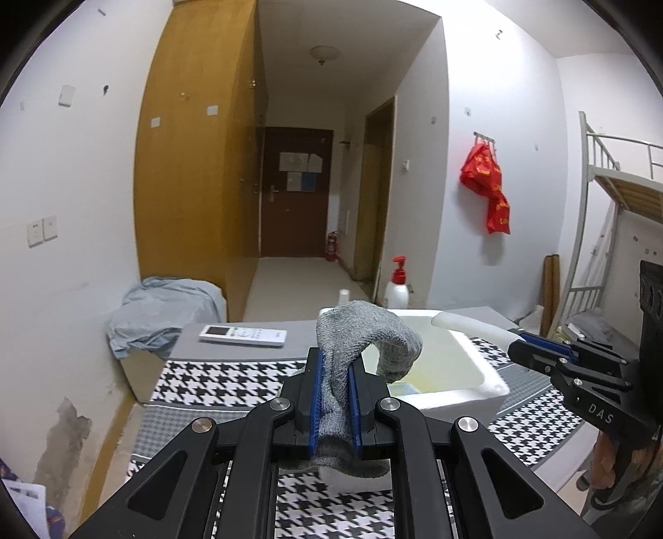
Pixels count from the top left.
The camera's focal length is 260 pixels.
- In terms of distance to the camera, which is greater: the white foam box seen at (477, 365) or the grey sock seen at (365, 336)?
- the white foam box
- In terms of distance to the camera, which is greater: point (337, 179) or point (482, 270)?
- point (337, 179)
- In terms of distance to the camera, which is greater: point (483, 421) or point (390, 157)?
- point (390, 157)
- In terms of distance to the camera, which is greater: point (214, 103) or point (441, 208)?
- point (441, 208)
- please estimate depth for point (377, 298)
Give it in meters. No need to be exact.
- 2.5 m
